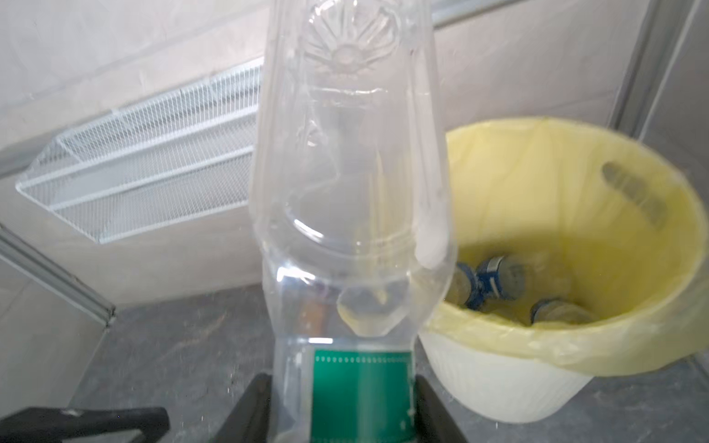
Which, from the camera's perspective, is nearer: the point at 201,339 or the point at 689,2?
the point at 689,2

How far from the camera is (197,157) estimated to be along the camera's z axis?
15.47 inches

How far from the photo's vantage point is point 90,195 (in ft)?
1.362

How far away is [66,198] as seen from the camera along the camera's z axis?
427 mm

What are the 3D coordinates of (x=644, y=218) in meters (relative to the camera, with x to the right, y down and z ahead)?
(0.282, -0.004, 0.315)

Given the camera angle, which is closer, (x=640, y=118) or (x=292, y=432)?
(x=292, y=432)

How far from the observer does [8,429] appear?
15.9cm

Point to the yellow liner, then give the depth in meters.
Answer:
(536, 204), 0.437 meters

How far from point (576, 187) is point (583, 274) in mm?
111

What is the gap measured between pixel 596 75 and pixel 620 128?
0.100 m

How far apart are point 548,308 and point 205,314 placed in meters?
0.672

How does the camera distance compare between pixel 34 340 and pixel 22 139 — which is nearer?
pixel 22 139

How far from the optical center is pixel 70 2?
363 mm

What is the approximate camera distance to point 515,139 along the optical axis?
1.285 ft

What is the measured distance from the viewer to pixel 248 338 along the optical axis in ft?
2.071

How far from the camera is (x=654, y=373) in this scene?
439mm

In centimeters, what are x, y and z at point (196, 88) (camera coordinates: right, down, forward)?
(-22.0, -17.3, 41.2)

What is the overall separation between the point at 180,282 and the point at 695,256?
87.2cm
